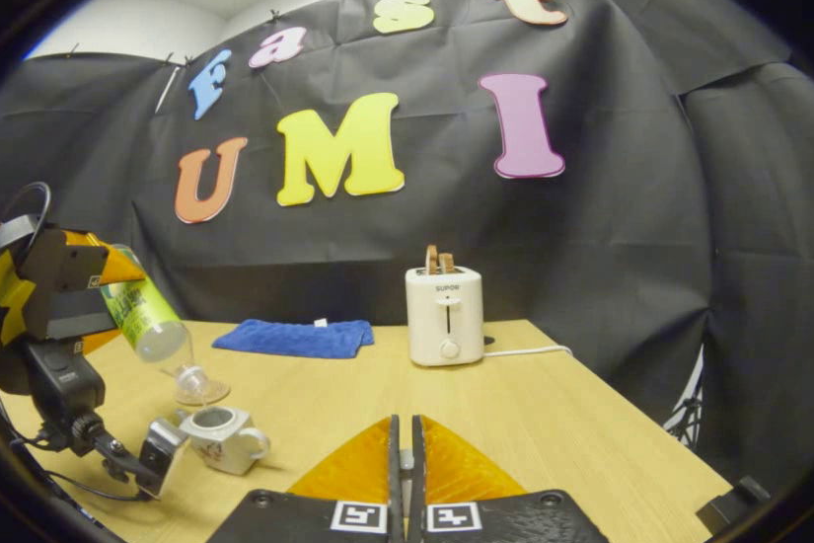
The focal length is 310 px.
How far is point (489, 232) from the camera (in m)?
0.678
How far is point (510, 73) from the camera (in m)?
0.579
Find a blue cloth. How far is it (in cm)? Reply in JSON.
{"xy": [282, 339], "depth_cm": 64.2}
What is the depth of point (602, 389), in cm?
33.8
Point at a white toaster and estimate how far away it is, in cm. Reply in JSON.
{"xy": [444, 294], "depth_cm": 48.5}
